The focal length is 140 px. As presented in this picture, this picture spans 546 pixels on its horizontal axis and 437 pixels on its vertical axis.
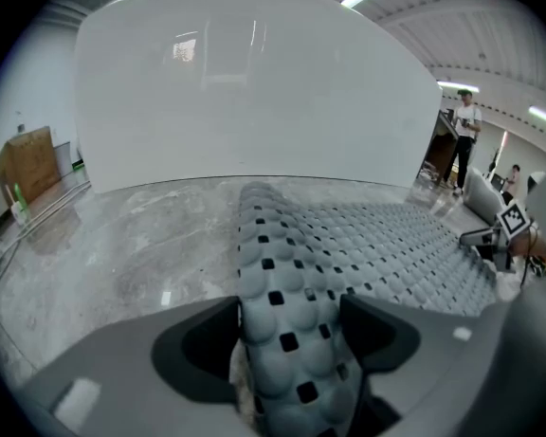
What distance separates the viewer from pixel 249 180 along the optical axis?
1.200 ft

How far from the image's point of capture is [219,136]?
1.049 feet

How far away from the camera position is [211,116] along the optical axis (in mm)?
287

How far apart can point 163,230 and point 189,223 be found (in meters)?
0.041

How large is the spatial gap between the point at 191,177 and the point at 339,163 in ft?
1.475

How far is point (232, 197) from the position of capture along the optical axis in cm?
28.0

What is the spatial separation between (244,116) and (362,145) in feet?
1.233

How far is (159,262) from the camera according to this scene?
14.6cm

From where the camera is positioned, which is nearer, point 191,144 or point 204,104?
point 204,104

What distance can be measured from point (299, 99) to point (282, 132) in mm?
96

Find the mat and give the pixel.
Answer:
(378, 240)

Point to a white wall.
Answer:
(256, 87)

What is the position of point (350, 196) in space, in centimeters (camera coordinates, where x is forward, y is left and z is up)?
(33.2, -19.6, 5.8)

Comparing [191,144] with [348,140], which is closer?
[191,144]

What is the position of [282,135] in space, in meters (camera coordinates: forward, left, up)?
(0.345, -0.020, 0.219)

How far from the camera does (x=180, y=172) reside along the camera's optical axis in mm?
347

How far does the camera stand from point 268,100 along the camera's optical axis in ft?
0.950

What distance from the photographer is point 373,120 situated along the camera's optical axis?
0.343 meters

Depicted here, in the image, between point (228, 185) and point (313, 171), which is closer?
point (228, 185)
